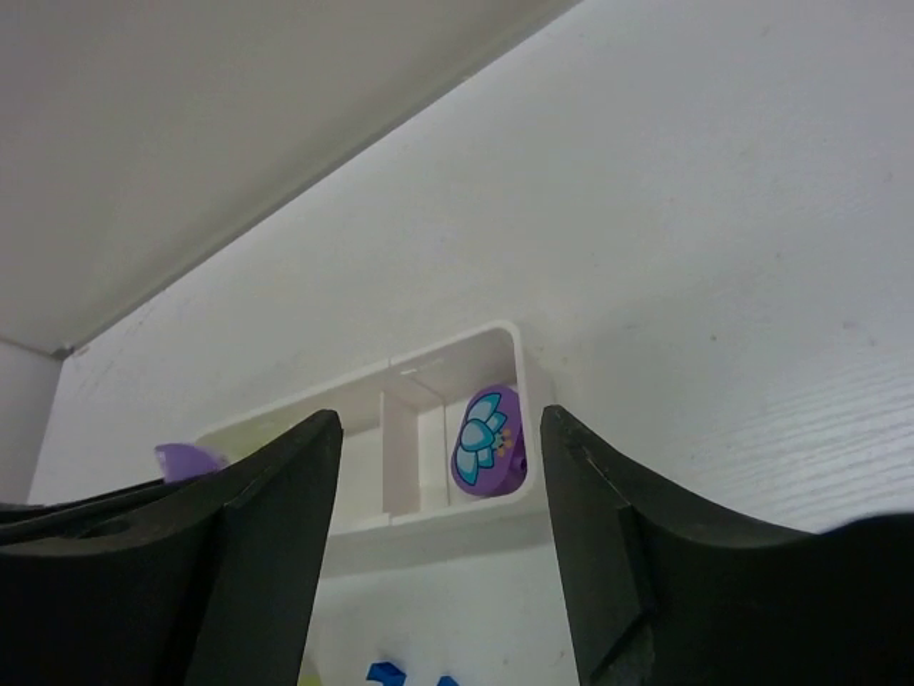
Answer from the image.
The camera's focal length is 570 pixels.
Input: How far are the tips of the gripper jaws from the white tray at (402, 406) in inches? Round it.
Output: 9
